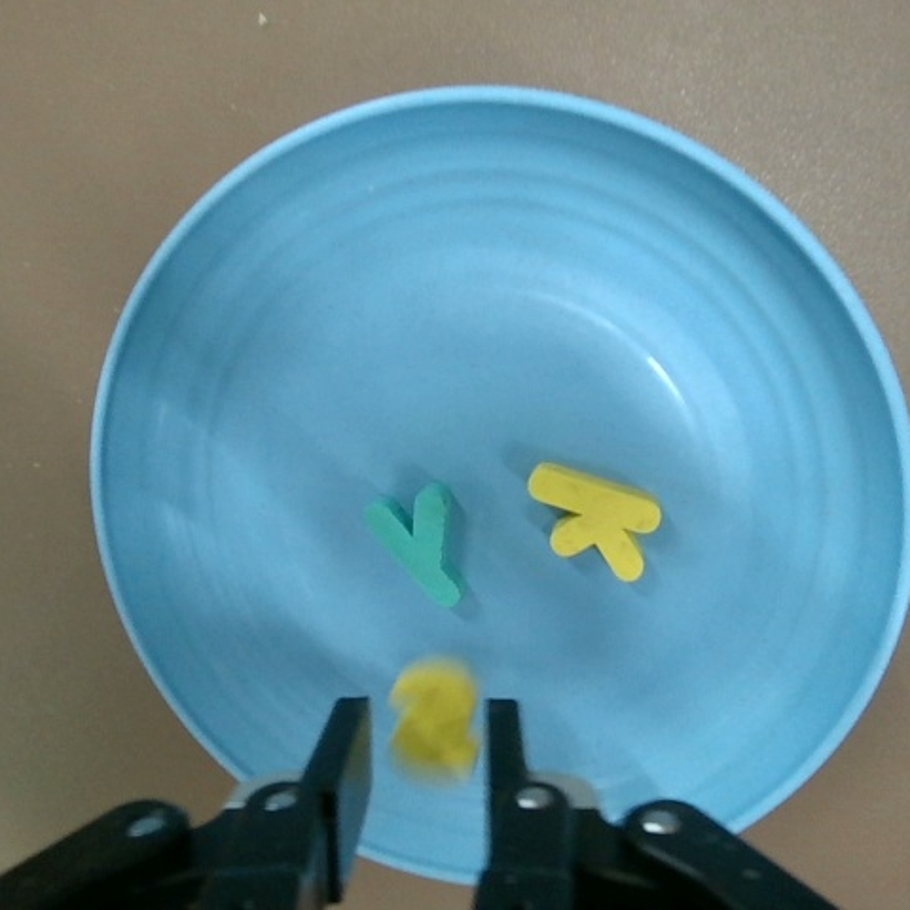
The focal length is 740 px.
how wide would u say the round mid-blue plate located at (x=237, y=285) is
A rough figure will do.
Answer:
Approximately 0.20 m.
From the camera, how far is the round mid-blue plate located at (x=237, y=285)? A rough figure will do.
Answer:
The round mid-blue plate located at (x=237, y=285) sits about 0.18 m away.
